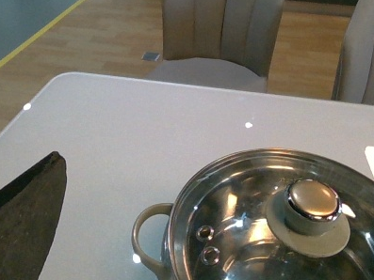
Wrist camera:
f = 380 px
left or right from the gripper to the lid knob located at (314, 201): right
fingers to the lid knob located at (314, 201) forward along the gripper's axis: 13.9 cm
